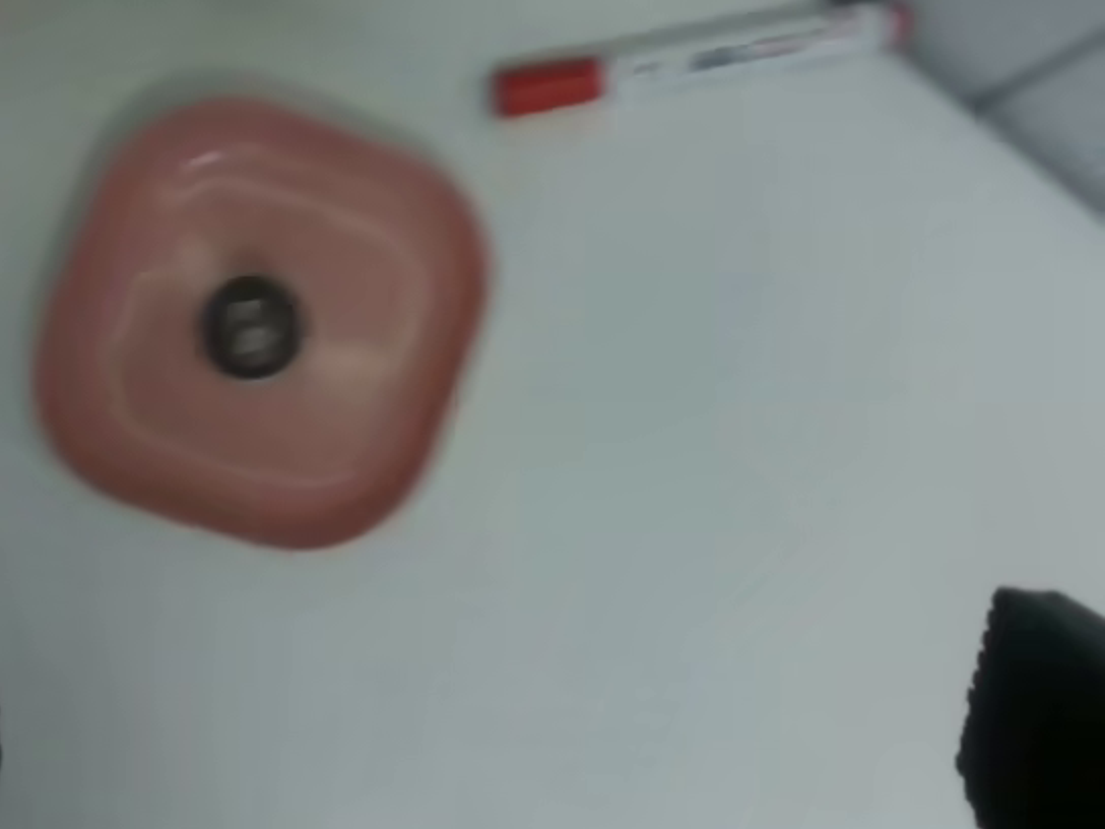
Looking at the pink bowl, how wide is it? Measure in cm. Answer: 13.2 cm
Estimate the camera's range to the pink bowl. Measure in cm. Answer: 39.8 cm
